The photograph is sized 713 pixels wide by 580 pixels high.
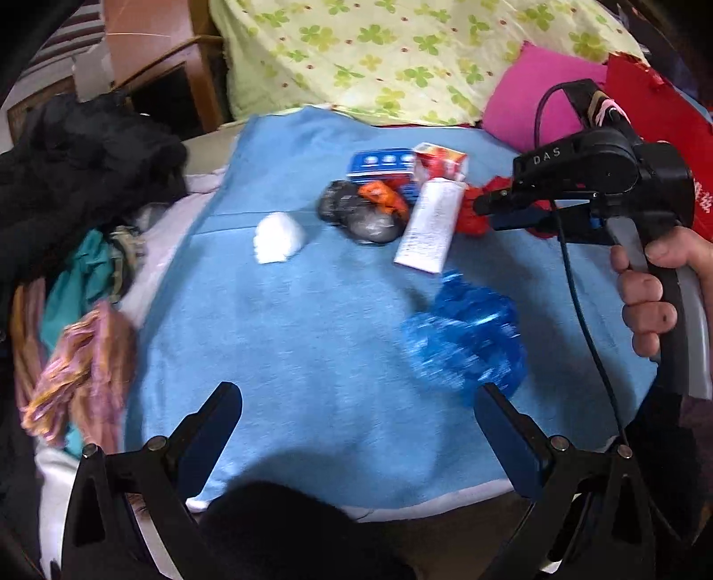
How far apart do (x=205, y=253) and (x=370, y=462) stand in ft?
1.02

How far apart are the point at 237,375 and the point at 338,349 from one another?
88 mm

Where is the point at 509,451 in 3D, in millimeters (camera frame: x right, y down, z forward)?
(50, 47, 70)

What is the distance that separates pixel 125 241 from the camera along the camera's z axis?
355mm

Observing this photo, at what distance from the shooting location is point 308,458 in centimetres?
16.5

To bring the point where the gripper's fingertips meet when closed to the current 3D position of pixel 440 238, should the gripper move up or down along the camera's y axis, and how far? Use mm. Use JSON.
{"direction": "up", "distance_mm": 95}

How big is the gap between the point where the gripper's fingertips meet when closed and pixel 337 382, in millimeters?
76

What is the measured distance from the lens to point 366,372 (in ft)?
0.66

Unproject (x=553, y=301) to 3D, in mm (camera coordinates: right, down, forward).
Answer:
(193, -5, 217)

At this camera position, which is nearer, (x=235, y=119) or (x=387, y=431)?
(x=387, y=431)

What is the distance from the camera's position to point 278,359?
216 mm

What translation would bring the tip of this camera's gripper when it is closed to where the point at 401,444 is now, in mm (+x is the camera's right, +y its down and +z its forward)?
(31, 57, 34)

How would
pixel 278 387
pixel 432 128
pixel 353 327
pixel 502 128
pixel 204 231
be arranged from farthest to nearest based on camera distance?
pixel 432 128 > pixel 502 128 > pixel 204 231 > pixel 353 327 > pixel 278 387

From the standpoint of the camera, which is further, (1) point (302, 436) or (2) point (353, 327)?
(2) point (353, 327)

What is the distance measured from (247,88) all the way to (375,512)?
47.09 inches

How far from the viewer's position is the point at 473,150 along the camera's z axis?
476 mm

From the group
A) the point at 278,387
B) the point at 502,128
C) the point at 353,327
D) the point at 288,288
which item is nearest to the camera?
the point at 278,387

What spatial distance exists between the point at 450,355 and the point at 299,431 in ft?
0.39

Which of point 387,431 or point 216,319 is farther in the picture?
point 216,319

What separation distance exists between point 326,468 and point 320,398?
0.178 feet

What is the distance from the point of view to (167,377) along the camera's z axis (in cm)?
20.7

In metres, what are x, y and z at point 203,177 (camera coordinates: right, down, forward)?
(-0.363, -0.306, 0.527)

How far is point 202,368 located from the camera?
0.21m

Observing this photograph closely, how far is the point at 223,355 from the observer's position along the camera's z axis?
220mm

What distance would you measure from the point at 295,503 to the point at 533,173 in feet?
0.83

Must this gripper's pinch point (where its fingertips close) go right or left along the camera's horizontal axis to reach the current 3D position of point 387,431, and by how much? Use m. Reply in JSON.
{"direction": "right", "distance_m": 0.022}

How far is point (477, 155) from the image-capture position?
1.469 ft
